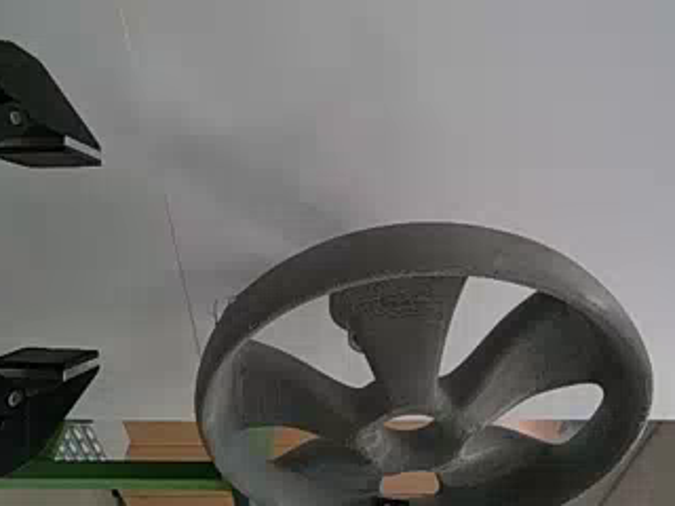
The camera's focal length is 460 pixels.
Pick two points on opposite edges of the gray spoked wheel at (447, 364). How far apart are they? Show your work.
True span ~ 25.9 cm
Opposite edges: (203, 364), (648, 364)
Span in the image = 648 - 203 = 445 px
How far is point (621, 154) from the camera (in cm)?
42.8
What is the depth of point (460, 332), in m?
0.560
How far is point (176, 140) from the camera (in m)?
0.430
